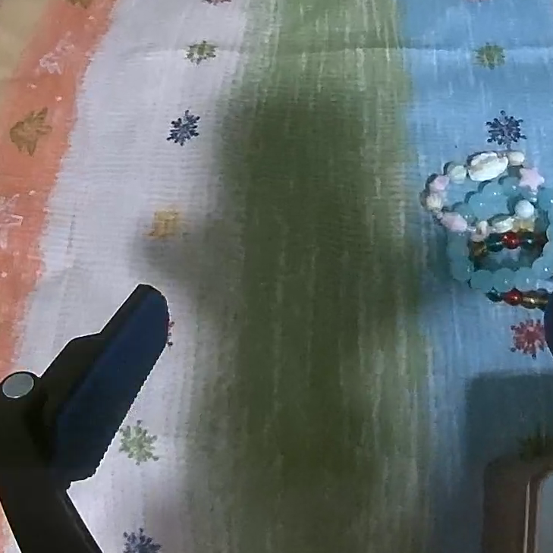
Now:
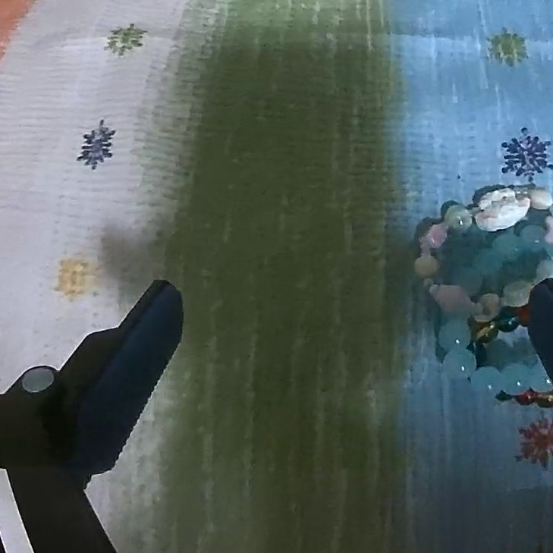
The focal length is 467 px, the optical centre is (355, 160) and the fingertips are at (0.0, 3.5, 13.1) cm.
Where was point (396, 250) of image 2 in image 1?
[412, 194]
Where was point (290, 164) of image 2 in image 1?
[334, 138]
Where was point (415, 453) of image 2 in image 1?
[433, 339]
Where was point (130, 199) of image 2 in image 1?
[215, 164]
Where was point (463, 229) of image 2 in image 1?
[460, 179]
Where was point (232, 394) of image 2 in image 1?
[298, 294]
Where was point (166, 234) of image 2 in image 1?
[244, 188]
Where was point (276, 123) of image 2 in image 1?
[322, 111]
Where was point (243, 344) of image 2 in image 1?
[305, 258]
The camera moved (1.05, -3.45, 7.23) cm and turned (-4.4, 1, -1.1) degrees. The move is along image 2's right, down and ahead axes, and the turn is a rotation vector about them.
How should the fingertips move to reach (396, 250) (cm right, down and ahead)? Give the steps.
In image 1: (412, 194)
Lens distortion: small
Without the rotation = (412, 194) rotated by (4.4, -1, 1.1) degrees = (403, 159)
Parallax in y = 159 - 250 = -91 px
Pixels from centre = 159 - 160 = -1 px
Depth = (focal length · move down - pixels from centre · move ahead) / parallax = (467 · (-3.45) - (-1) · 7.23) / (-91) = (-1611.15 - (-7.23)) / (-91) = -1603.92 / (-91) = 17.6 cm
Right of the camera = (x - centre x) · depth / focal length = (396 - 355) · 17.6 / 467 = 1.5 cm
Down from the camera = (y - centre y) · depth / focal length = (250 - 160) · 17.6 / 467 = 3.4 cm
From the fingertips = (right, down, depth) - fingertips = (1.5, 3.4, 17.6) - (0.0, 3.5, 13.1) = (1.5, -0.1, 4.5) cm
Between the fingers? no
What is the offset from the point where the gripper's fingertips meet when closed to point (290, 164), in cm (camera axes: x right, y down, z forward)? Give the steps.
In image 1: (334, 138)
Lens distortion: small
Without the rotation = (334, 138) rotated by (4.4, -1, 1.1) degrees = (326, 101)
Parallax in y = 101 - 164 = -63 px
Pixels from centre = 101 - 160 = -59 px
Depth = (focal length · move down - pixels from centre · move ahead) / parallax = (467 · (-3.45) - (-59) · 7.23) / (-63) = (-1611.15 - (-426.57)) / (-63) = -1184.58 / (-63) = 18.8 cm
Right of the camera = (x - centre x) · depth / focal length = (290 - 355) · 18.8 / 467 = -2.6 cm
Down from the camera = (y - centre y) · depth / focal length = (164 - 160) · 18.8 / 467 = 0.2 cm
From the fingertips = (right, down, depth) - fingertips = (-2.6, 0.2, 18.8) - (0.0, 3.5, 13.1) = (-2.6, -3.3, 5.7) cm
Between the fingers? no
